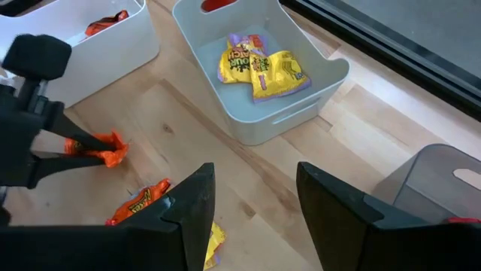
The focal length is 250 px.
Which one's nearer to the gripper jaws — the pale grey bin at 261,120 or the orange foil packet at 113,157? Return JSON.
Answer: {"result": "pale grey bin"}
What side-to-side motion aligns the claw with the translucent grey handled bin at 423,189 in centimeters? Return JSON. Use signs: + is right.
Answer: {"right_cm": 19.1}
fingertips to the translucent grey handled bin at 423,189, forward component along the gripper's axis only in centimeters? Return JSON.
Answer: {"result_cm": 13.3}
